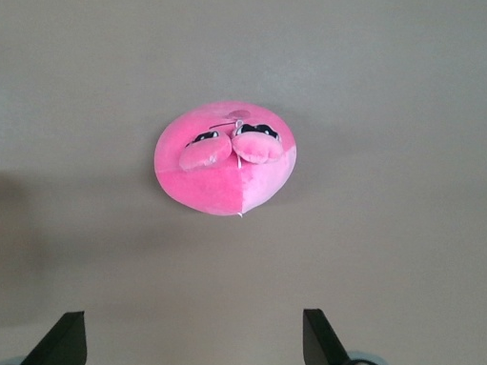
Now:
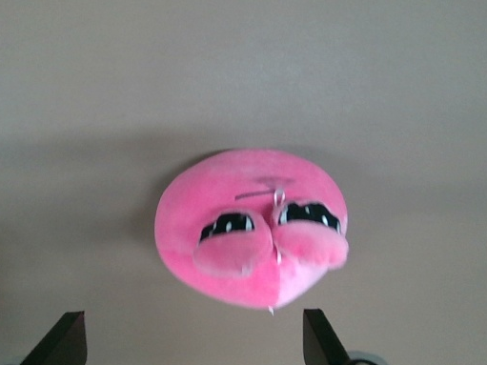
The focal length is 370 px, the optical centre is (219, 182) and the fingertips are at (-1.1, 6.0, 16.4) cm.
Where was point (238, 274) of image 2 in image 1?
[207, 161]
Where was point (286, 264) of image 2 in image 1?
[245, 169]
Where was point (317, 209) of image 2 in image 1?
[263, 127]
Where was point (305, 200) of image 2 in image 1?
[256, 124]
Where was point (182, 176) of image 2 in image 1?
[173, 122]
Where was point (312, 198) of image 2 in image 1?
[261, 123]
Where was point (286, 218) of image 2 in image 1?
[241, 132]
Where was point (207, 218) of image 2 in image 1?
[189, 140]
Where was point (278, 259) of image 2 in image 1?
[239, 165]
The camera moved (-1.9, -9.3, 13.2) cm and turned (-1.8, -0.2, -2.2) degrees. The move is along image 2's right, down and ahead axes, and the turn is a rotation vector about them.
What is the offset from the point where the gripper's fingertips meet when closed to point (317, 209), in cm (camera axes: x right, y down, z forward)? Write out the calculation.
Same point in image 1: (263, 127)
Lens distortion: small
Corrected for the turn = (263, 127) rotated by (1.8, 0.2, 2.2) degrees = (267, 117)
Parallax in y = 117 - 209 = -92 px
Pixels from centre = 117 - 182 = -65 px
Depth = (focal length · move down - pixels from centre · move ahead) / parallax = (370 · (-9.3) - (-65) · 13.2) / (-92) = (-3441 - (-858)) / (-92) = -2583 / (-92) = 28.1 cm
Right of the camera = (x - centre x) · depth / focal length = (317 - 219) · 28.1 / 370 = 7.4 cm
Down from the camera = (y - centre y) · depth / focal length = (209 - 182) · 28.1 / 370 = 2.1 cm
Offset = (right, down, depth) - fingertips = (7.4, 2.1, 28.1) - (-1.1, 6.0, 16.4) = (8.5, -3.9, 11.7) cm
Between the fingers? no
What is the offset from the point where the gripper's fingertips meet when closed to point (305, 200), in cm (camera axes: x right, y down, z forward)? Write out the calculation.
Same point in image 1: (256, 124)
Lens distortion: small
Corrected for the turn = (256, 124) rotated by (1.8, 0.2, 2.2) degrees = (260, 114)
Parallax in y = 114 - 200 = -86 px
Pixels from centre = 114 - 182 = -68 px
Depth = (focal length · move down - pixels from centre · move ahead) / parallax = (370 · (-9.3) - (-68) · 13.2) / (-86) = (-3441 - (-897.6)) / (-86) = -2543.4 / (-86) = 29.6 cm
Right of the camera = (x - centre x) · depth / focal length = (305 - 219) · 29.6 / 370 = 6.9 cm
Down from the camera = (y - centre y) · depth / focal length = (200 - 182) · 29.6 / 370 = 1.4 cm
Offset = (right, down, depth) - fingertips = (6.9, 1.4, 29.6) - (-1.1, 6.0, 16.4) = (8.0, -4.6, 13.2) cm
Between the fingers? no
